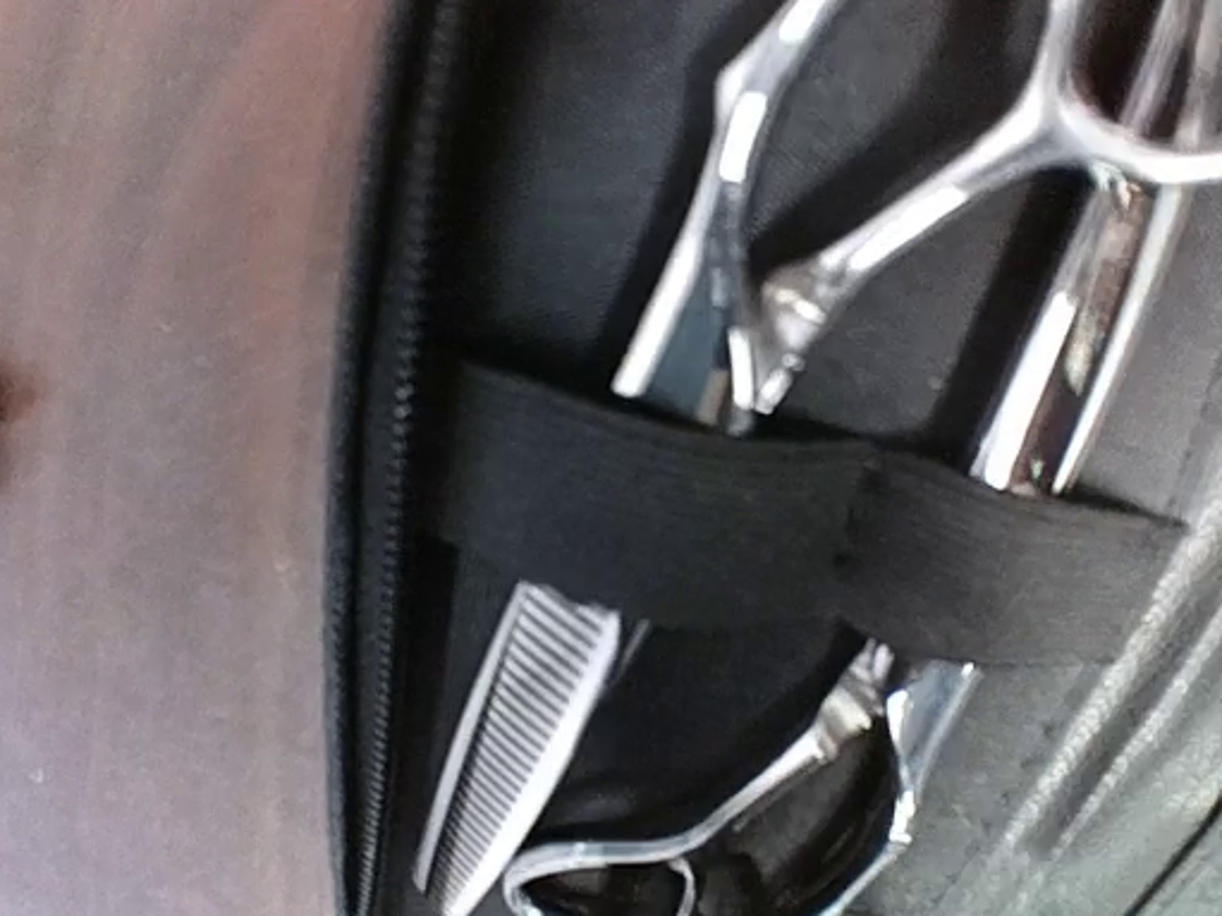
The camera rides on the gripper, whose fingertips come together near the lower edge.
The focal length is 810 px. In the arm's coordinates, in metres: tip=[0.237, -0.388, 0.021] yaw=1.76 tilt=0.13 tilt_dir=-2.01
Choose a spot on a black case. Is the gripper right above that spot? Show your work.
Black case: at (1172, 809)
Spot straight below the gripper: (690, 844)
Offset right in the image ~ 0.072 m
Offset up in the image ~ 0.002 m
Image right, in the arm's axes = (cos(yaw), sin(yaw)) = (cos(1.76), sin(1.76)) = (-0.188, 0.982)
Image up, in the arm's axes = (-sin(yaw), cos(yaw)) = (-0.982, -0.188)
Move = offset right * image right + offset up * image up = 0.072 * (-0.188, 0.982) + 0.002 * (-0.982, -0.188) = (-0.015, 0.070) m
Goal = tip + move = (0.237, -0.388) + (-0.015, 0.070) = (0.222, -0.318) m
Length of the move = sqrt((-0.015)**2 + 0.070**2) = 0.072 m
Lined up (within 0.02 m)? 0.072 >= 0.02, so no
